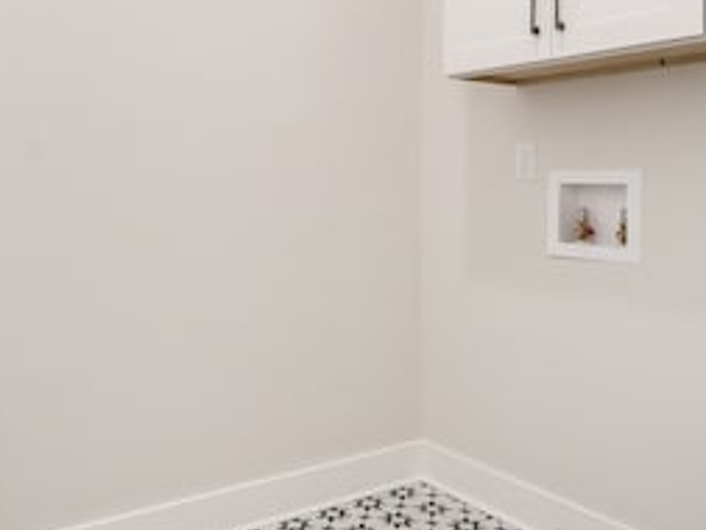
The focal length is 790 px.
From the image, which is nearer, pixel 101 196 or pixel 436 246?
pixel 101 196

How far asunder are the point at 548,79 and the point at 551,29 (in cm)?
35

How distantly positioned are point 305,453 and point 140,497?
59 centimetres

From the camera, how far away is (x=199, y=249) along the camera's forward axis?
239 cm

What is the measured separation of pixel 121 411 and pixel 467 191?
1.34 m

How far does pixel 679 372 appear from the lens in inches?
86.0

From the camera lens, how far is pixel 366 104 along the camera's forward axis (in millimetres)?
2740

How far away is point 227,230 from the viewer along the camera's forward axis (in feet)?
8.01

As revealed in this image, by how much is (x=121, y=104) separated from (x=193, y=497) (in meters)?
1.20

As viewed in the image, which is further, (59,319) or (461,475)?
(461,475)

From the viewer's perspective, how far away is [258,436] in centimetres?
258

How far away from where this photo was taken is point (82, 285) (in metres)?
2.17

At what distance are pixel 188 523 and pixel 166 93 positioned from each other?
1284 millimetres

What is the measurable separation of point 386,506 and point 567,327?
87 cm

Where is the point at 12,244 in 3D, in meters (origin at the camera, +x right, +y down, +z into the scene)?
(-0.91, -0.06, 2.04)

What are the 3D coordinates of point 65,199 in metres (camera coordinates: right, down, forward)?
(-0.80, -0.18, 2.11)

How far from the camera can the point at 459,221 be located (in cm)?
279

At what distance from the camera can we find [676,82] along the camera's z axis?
212 centimetres

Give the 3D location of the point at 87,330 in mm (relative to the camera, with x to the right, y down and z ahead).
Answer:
(-749, 178, 2190)

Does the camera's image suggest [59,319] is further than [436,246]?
No

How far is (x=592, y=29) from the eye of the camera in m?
1.96
